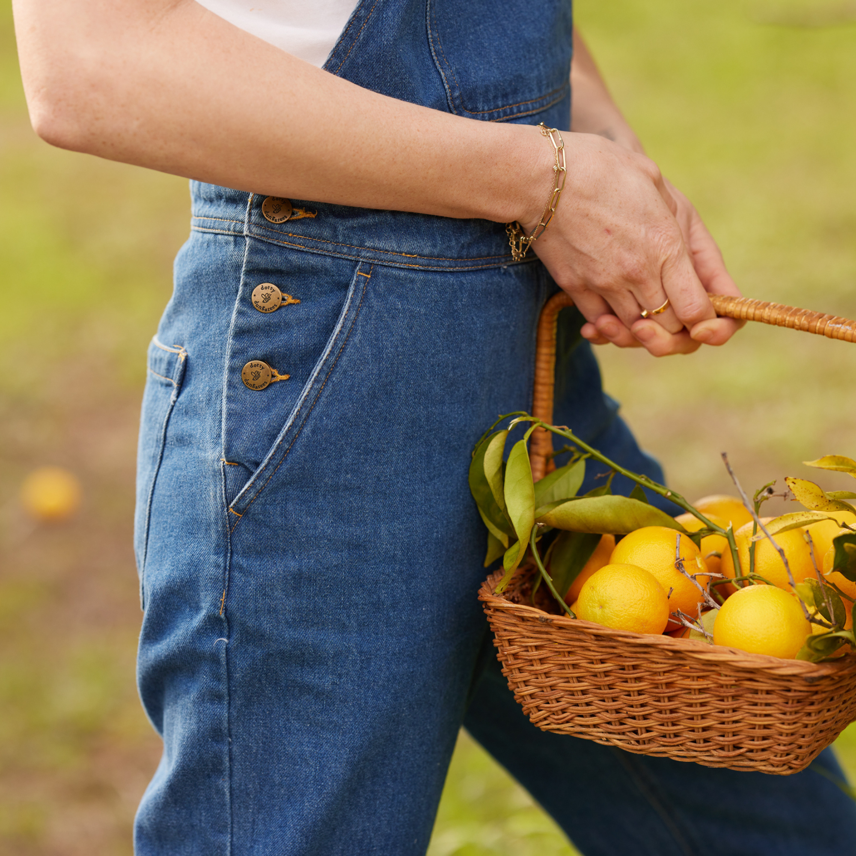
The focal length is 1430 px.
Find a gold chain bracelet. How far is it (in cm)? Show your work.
Position in the image: (551, 202)
Edge pixels: (518, 260), (560, 133)
Size in pixels = √((560 - 518)² + (260 - 133)²) = 134 px
Real size ≈ 6.5 cm
Depth = focal length · real size / size in pixels = 1430 · 6.5 / 134 = 69.4 cm
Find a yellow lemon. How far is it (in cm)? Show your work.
Position in the image: (666, 564)
Edge pixels: (632, 531), (702, 601)
Size in pixels = √((702 - 632)² + (601 - 531)²) = 99 px
Real size ≈ 4.7 cm
Depth = focal length · real size / size in pixels = 1430 · 4.7 / 99 = 67.9 cm
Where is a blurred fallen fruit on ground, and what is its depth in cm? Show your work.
Position in the image: (50, 494)
Edge pixels: (20, 495), (81, 492)
Size in pixels = √((81 - 20)² + (495 - 492)²) = 61 px
Real size ≈ 6.9 cm
Depth = focal length · real size / size in pixels = 1430 · 6.9 / 61 = 161.8 cm
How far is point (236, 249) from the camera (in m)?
0.68
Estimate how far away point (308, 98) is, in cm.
62.9
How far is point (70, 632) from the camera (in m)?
1.42
